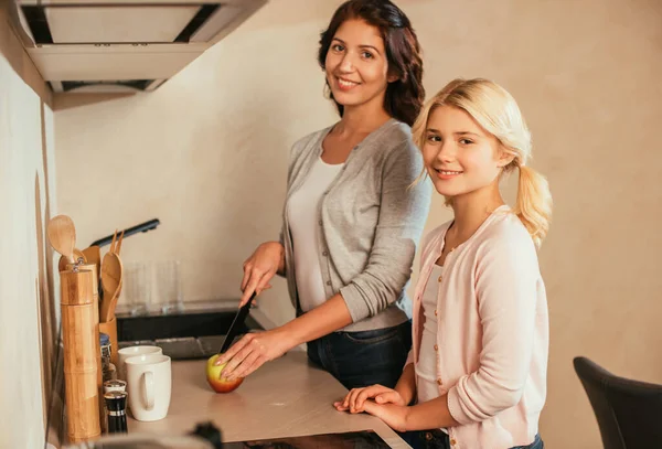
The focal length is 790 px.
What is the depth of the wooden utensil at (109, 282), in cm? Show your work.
Edges: (111, 251), (110, 321)
Real size ~ 12.7 cm
Size in the image = sqrt((111 - 110)**2 + (321 - 251)**2) = 70 px
Depth = focal length * real size / size in the image = 790 * 12.7 / 70 = 143.3 cm
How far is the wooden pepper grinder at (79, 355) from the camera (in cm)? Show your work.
Edges: (77, 267), (85, 441)
Real size ~ 24.6 cm
Size in the image = sqrt((85 - 77)**2 + (441 - 267)**2) = 174 px
Depth = focal length * real size / size in the image = 790 * 24.6 / 174 = 111.7 cm
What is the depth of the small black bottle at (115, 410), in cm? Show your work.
Edges: (115, 391), (116, 433)
Real size ~ 6.1 cm
Size in the image = sqrt((116 - 115)**2 + (433 - 391)**2) = 42 px
Depth = focal length * real size / size in the image = 790 * 6.1 / 42 = 114.7 cm
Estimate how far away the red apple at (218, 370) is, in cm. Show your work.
Edges: (207, 360), (234, 390)
Real size ~ 7.5 cm
Size in the image = sqrt((234 - 207)**2 + (390 - 360)**2) = 40 px
Depth = focal length * real size / size in the image = 790 * 7.5 / 40 = 148.1 cm
